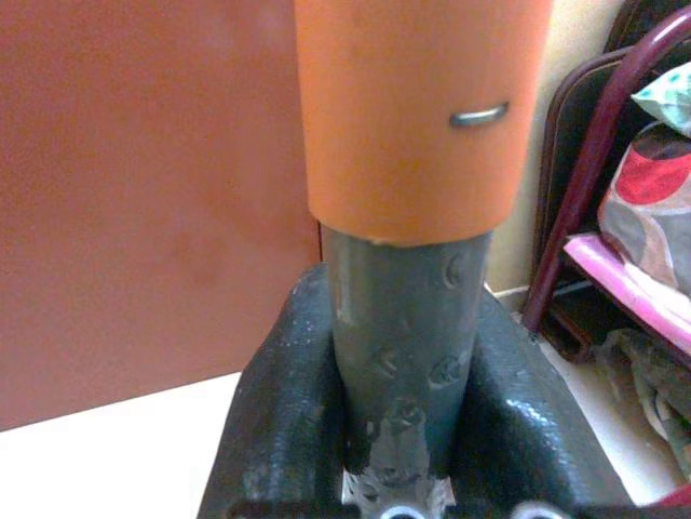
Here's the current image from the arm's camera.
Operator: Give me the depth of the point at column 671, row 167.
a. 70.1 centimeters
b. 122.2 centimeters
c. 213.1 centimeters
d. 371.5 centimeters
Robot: a
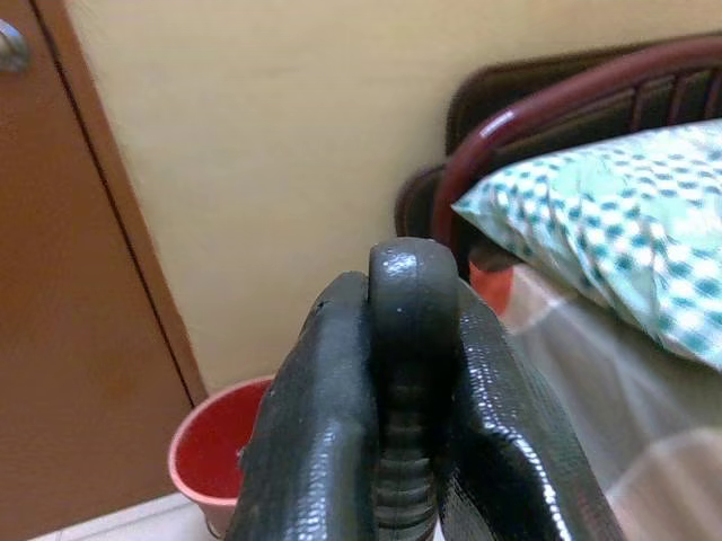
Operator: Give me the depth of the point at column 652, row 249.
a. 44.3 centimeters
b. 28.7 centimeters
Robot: a
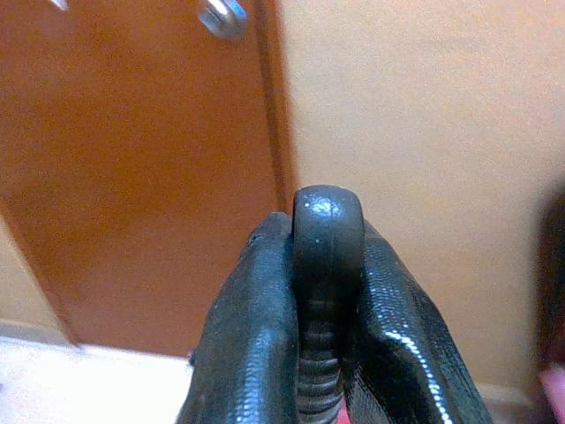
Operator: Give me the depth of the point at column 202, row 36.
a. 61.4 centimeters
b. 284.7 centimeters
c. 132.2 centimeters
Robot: a
